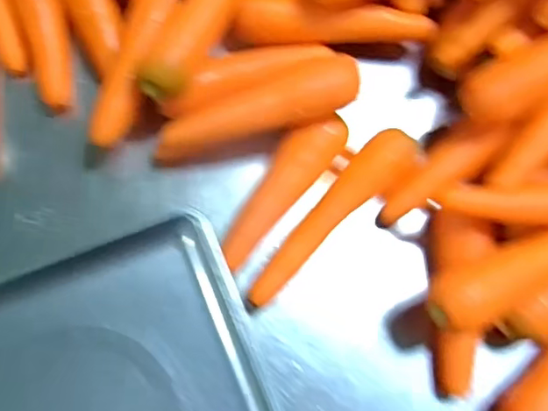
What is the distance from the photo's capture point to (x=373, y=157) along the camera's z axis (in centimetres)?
49.6

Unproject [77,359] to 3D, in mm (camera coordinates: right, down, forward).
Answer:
(-133, 103, 372)

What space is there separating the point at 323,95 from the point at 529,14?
179mm

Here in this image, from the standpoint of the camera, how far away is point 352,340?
495 millimetres

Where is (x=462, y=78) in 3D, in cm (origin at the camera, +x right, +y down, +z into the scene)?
(15.7, -10.9, 50.3)

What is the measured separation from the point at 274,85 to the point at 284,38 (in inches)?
2.48

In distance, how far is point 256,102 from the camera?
46.8cm

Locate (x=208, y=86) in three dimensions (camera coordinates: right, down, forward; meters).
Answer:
(-0.055, -0.097, 0.458)

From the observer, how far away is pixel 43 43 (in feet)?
1.660

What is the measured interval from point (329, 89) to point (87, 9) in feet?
0.766

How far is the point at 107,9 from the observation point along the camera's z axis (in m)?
0.502

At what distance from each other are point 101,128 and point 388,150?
24.3cm

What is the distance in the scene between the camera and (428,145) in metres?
0.539

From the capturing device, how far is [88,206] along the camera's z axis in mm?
500

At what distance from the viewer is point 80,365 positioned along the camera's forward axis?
371 mm

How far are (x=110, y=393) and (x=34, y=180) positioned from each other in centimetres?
22.5

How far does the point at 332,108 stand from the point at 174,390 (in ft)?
0.843

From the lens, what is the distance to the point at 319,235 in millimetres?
495
